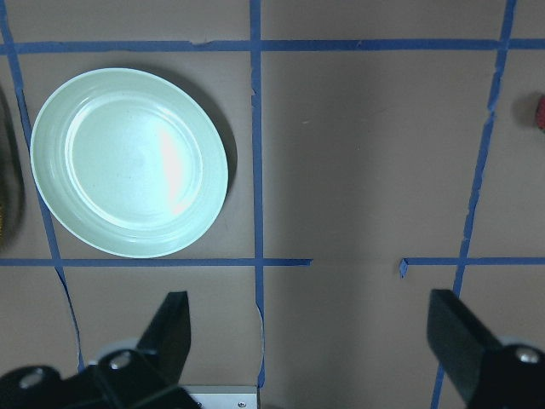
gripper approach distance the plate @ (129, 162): 0.265 metres.
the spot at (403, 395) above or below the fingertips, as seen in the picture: Below.
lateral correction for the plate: Left.
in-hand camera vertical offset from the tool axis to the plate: Up 0.027 metres.
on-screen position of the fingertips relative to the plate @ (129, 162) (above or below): Below.
